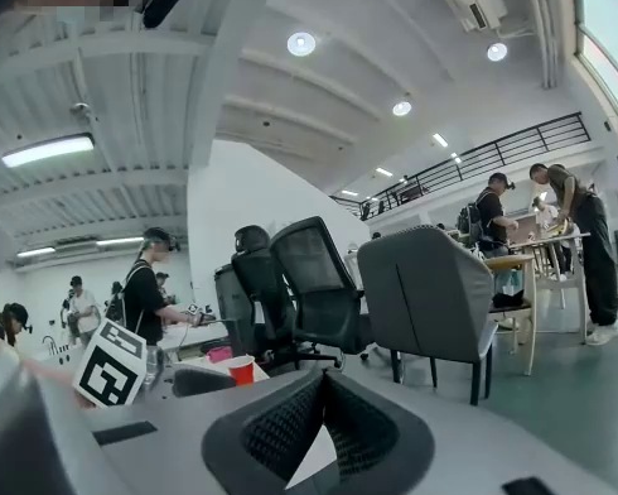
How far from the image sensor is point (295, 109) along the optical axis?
201.33 inches

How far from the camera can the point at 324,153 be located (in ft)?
22.54

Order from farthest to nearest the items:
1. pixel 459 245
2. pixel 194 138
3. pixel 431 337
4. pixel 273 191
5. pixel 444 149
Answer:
pixel 444 149, pixel 273 191, pixel 194 138, pixel 431 337, pixel 459 245

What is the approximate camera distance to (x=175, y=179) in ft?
7.85

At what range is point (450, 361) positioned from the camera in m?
0.98

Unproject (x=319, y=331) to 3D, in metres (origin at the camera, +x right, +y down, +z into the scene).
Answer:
(0.049, 0.415, 0.882)

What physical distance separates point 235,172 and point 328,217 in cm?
208.9

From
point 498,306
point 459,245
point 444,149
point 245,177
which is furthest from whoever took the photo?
point 444,149

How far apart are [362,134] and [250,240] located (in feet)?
21.90

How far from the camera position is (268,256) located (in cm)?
124.0

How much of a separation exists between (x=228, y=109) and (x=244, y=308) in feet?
17.16

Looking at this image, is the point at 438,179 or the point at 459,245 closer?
the point at 459,245

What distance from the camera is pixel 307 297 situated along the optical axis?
1047 mm

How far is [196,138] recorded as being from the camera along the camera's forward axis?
1.76 m

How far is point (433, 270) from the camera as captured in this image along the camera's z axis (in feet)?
1.41

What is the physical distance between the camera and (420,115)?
4.62 m

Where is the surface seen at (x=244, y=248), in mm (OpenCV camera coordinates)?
(-432, -1, 1246)

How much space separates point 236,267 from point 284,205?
7.591ft

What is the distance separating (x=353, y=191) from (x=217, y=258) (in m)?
6.35

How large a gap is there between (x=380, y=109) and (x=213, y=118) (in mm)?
5940

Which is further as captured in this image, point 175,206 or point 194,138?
point 175,206

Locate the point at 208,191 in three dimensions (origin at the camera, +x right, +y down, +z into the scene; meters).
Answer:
(-1.268, -0.728, 2.286)

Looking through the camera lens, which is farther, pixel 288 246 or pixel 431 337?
pixel 288 246
